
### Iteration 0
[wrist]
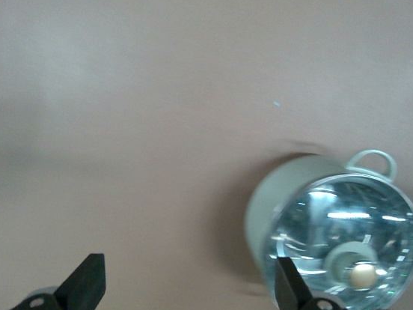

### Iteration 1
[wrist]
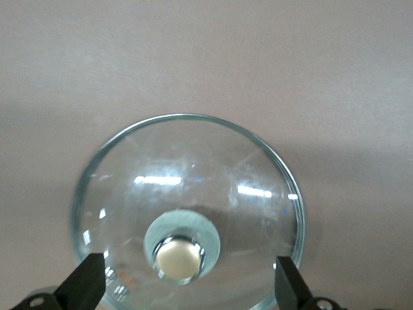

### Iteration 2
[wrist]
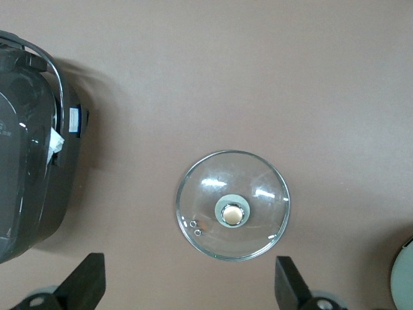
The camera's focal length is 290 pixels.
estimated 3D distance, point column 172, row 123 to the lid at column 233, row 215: 23 cm
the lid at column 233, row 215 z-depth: 56 cm
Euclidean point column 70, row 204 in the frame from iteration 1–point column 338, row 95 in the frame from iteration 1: 29 cm
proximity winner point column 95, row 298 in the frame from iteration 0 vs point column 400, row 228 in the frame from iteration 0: point column 95, row 298 in the frame from iteration 0
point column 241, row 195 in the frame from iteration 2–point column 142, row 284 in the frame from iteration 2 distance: 30 cm
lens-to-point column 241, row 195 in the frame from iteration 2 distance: 62 cm
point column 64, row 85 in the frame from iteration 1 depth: 29 cm
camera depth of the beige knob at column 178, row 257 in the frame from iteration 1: 24 cm
